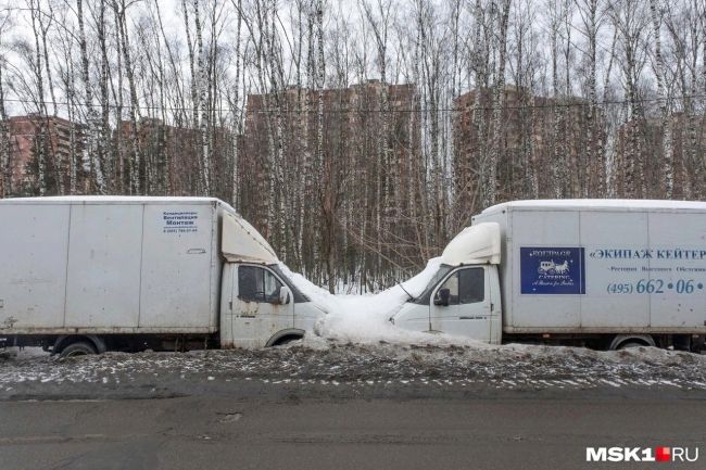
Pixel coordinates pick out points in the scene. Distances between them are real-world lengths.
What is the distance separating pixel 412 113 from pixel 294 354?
1929cm

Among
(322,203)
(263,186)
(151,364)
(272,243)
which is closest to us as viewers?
(151,364)

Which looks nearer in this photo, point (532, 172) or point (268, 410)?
point (268, 410)

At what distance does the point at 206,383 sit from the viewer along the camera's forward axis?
7379 millimetres

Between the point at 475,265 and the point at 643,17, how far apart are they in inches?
895

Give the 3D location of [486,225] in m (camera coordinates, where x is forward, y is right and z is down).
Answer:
(9.56, 2.44, -0.18)

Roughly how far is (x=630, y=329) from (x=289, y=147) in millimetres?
16582

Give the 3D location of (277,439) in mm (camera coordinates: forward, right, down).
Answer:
(5363, -776, 2099)

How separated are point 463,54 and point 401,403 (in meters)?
24.1

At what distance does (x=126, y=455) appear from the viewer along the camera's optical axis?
4.88 metres

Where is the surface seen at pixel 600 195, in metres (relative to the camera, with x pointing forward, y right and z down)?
(23.55, 11.15, -1.76)

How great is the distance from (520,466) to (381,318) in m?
5.02

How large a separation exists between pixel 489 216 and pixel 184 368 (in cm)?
608

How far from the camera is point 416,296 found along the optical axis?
9570mm

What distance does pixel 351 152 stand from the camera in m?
25.7

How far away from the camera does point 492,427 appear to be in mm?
5676

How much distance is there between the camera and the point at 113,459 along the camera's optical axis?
4.76 m

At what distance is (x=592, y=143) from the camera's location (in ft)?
90.4

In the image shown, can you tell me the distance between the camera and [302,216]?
75.6ft

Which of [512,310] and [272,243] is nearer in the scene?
[512,310]

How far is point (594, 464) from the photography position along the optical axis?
4.66 meters

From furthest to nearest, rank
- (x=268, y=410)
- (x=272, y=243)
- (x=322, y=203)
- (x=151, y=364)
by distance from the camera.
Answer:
(x=272, y=243) → (x=322, y=203) → (x=151, y=364) → (x=268, y=410)

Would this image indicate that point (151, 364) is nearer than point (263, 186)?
Yes
